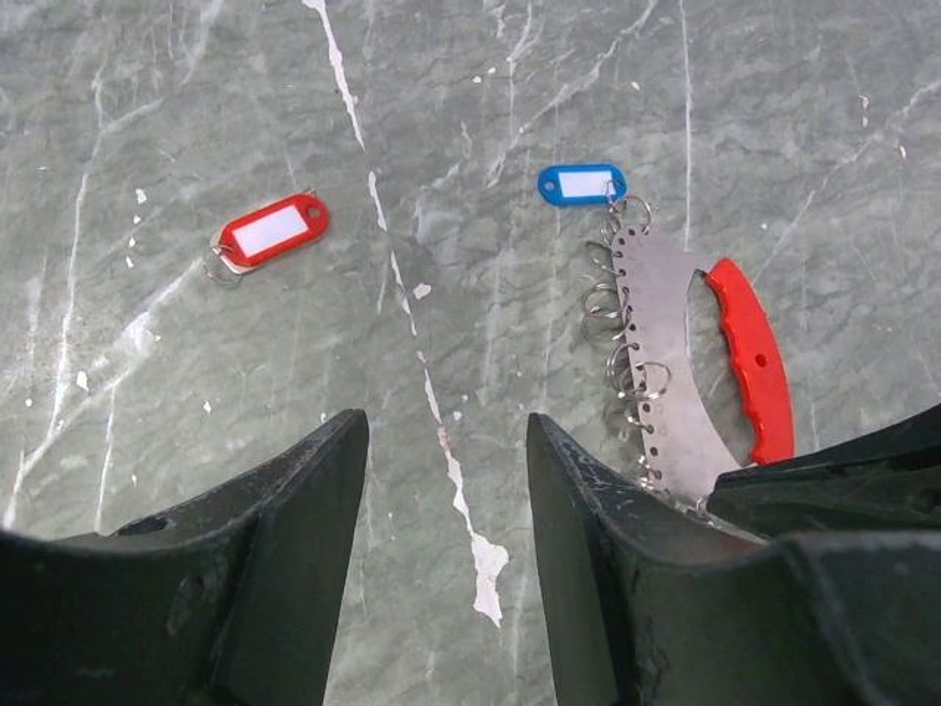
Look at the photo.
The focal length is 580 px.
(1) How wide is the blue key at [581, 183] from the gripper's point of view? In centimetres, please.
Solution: 2.2 centimetres.
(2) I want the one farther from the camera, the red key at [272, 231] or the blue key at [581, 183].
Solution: The blue key.
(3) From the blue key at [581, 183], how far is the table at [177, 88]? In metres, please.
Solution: 0.199 metres.
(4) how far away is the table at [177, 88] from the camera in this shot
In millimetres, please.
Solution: 262 millimetres.
